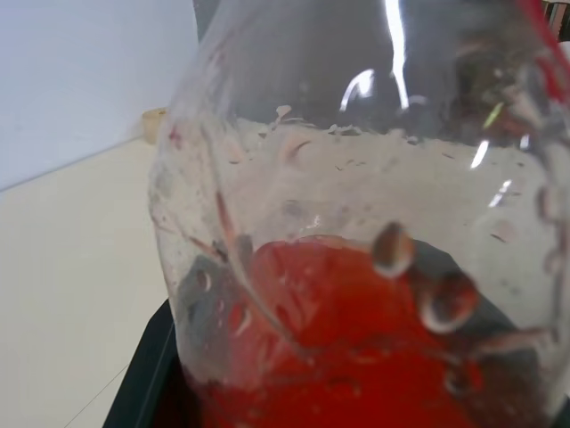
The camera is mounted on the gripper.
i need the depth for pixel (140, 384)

approx. 61 millimeters

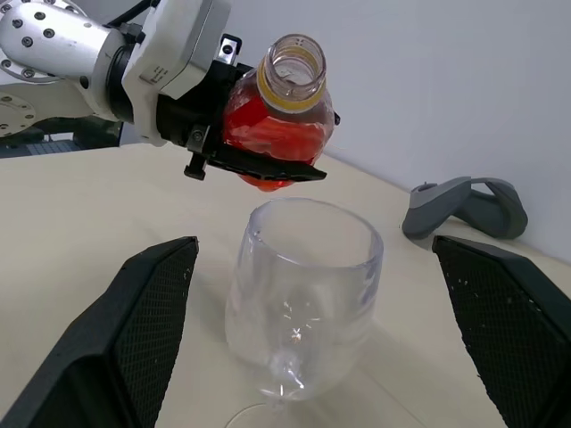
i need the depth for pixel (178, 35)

approx. 157 millimeters

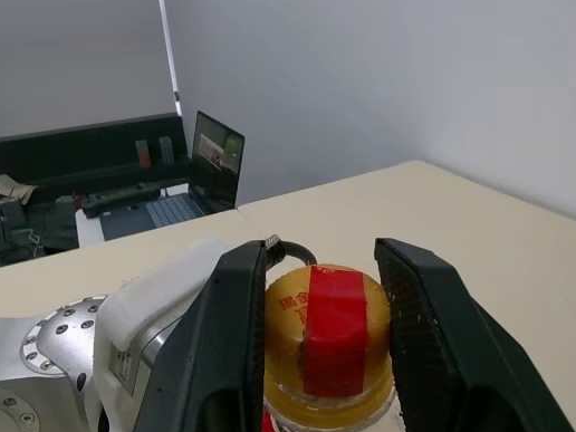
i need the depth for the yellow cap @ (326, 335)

approx. 79 millimeters

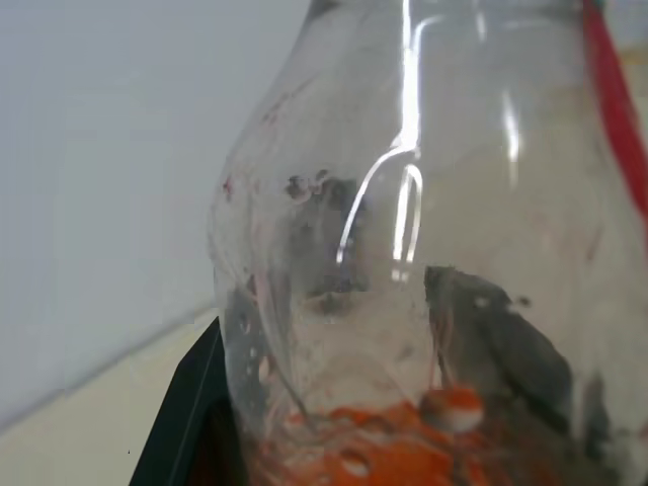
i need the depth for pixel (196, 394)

approx. 69 millimeters

